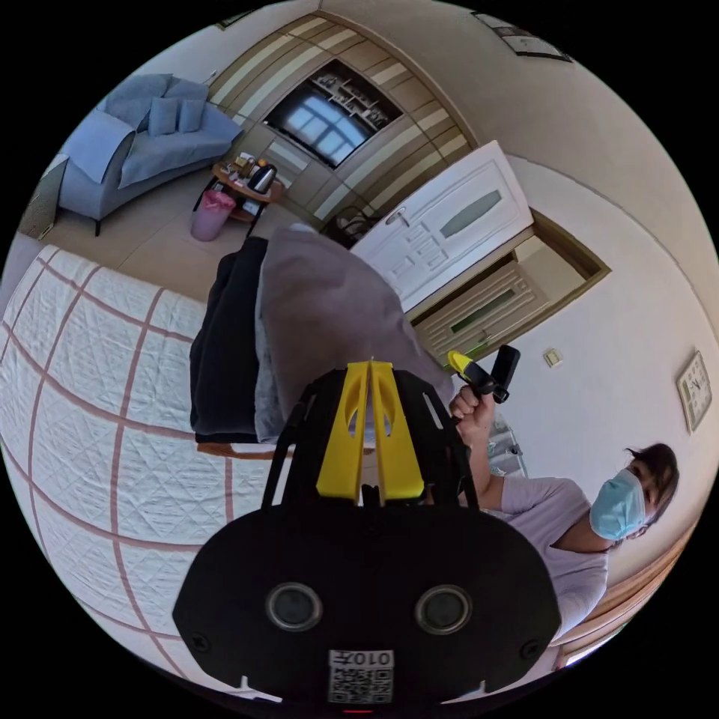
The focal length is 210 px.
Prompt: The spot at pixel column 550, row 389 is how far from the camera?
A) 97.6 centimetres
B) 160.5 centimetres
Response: A) 97.6 centimetres

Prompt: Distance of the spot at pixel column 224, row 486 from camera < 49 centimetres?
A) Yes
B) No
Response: A) Yes

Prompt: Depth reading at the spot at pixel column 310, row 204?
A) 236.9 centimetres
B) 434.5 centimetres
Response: A) 236.9 centimetres

